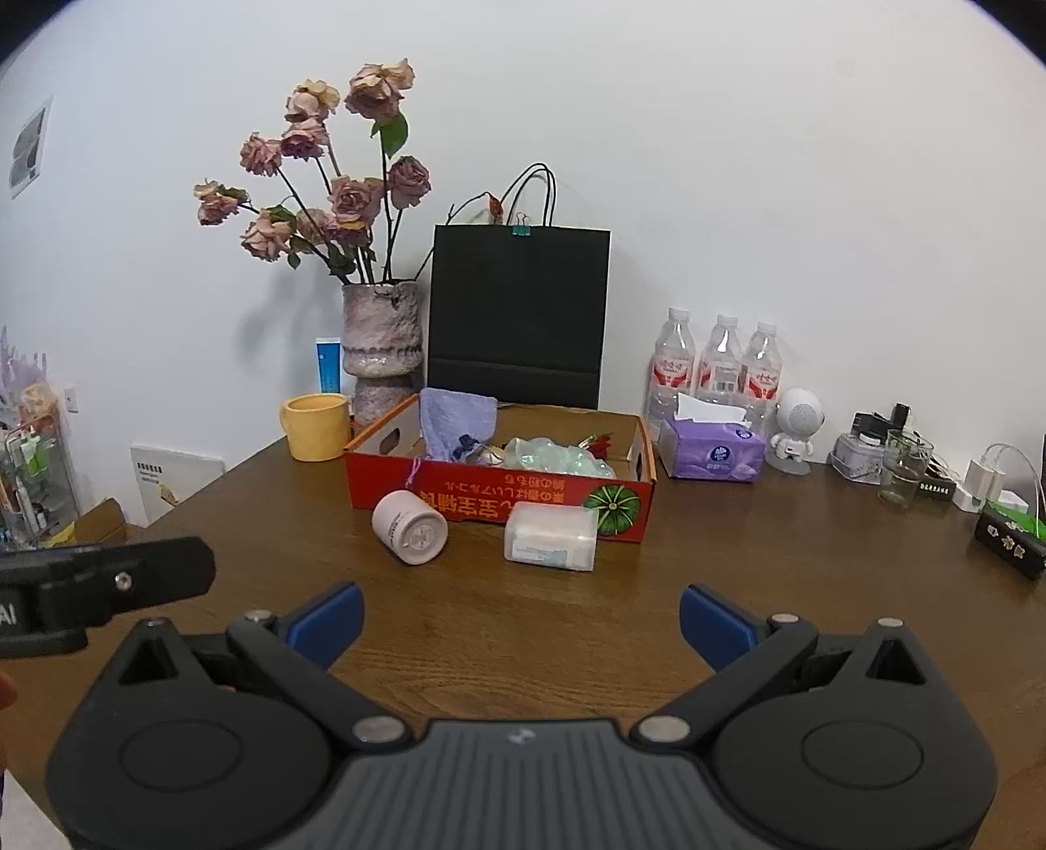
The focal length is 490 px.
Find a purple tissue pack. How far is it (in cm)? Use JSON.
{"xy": [695, 450], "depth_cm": 62.7}
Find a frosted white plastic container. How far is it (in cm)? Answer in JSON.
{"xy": [550, 535], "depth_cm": 43.5}
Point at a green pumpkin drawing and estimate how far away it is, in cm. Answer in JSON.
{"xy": [615, 503], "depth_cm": 47.4}
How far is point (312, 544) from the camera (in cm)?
45.6
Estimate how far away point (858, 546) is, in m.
0.492
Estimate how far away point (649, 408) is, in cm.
74.2
